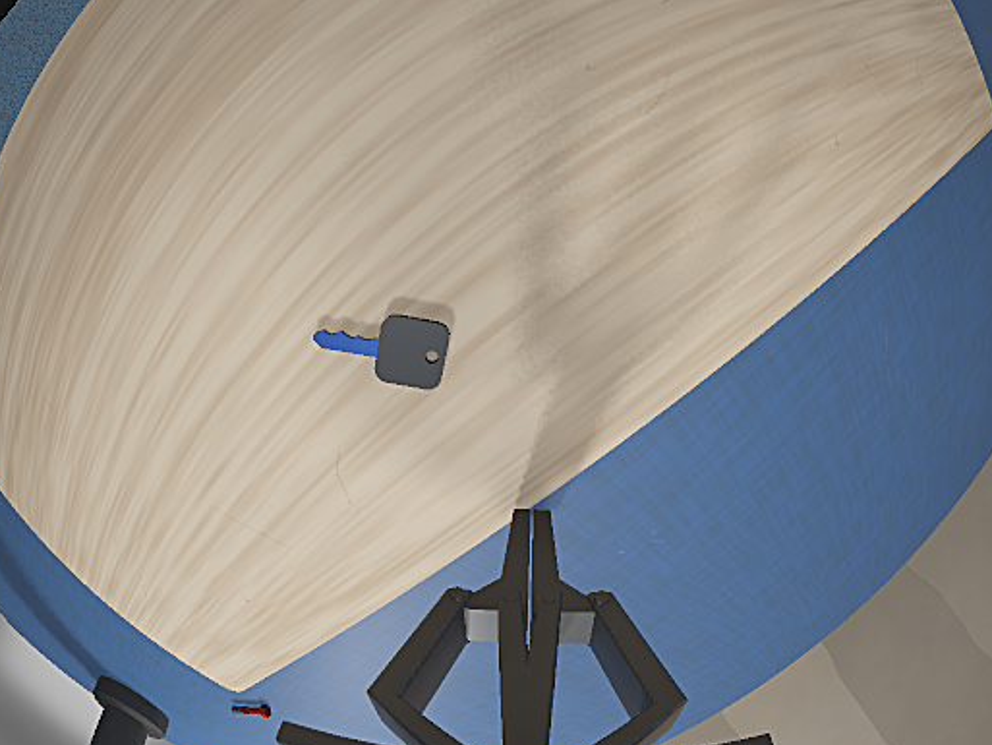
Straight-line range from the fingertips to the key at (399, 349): 3.2 in.
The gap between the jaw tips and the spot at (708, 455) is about 3.1 in.
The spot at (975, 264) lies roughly 12.4 in from the fingertips.
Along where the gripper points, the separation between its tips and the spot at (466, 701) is 0.3 in.
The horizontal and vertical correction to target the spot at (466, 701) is 1.7 in to the left and 6.1 in down.
